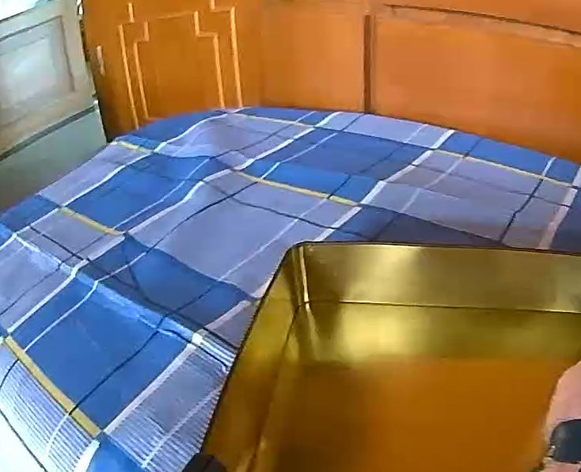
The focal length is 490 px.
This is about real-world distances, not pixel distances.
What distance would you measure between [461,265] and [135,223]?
33.1cm

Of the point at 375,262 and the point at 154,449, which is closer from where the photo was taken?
the point at 154,449

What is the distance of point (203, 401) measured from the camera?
0.934 feet

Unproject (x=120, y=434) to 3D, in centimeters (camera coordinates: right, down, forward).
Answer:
(-11.1, 11.5, 27.2)

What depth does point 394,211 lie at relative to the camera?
445 mm

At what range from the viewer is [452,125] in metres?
0.621

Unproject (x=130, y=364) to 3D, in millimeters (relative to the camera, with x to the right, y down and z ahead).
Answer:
(-115, 84, 322)

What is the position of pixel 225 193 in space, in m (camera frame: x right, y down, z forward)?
(-0.070, -0.046, 0.519)

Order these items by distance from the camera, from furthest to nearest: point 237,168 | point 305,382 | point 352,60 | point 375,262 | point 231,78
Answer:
point 231,78 → point 352,60 → point 237,168 → point 375,262 → point 305,382

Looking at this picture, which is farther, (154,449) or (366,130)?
(366,130)

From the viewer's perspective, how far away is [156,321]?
0.352 m

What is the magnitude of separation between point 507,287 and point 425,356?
78 millimetres

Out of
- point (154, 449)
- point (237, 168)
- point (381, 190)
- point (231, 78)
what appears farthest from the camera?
point (231, 78)

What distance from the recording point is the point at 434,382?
0.276 meters

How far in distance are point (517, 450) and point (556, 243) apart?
216 mm

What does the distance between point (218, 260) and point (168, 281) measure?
1.81 inches

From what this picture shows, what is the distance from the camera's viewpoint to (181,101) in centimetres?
153.4

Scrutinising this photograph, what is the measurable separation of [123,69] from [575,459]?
71.53 inches

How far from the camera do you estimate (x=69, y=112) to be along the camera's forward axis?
3251mm

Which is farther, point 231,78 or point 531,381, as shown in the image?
point 231,78

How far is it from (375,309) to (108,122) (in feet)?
6.085

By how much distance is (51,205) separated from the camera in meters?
0.583

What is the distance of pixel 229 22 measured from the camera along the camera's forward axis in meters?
1.274
